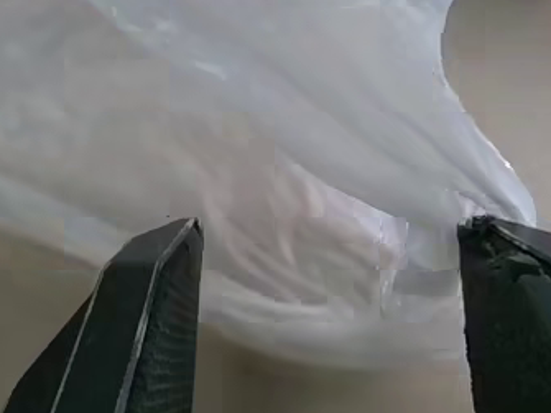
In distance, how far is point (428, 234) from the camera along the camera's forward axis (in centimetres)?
10.4

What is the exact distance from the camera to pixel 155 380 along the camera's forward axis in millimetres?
69

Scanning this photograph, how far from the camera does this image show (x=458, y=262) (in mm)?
98

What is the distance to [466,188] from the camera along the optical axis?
0.11 metres

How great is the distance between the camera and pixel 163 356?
0.07m

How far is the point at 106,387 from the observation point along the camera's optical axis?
63 millimetres

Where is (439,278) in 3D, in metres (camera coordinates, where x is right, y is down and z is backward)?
(0.026, 0.011, -0.103)

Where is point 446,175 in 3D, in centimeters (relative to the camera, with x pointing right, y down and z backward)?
(2.9, -0.5, -11.2)

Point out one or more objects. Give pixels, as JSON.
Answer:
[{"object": "film", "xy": [407, 239]}]

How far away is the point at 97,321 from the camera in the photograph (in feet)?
0.23

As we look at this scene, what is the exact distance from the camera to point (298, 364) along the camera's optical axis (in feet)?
0.37
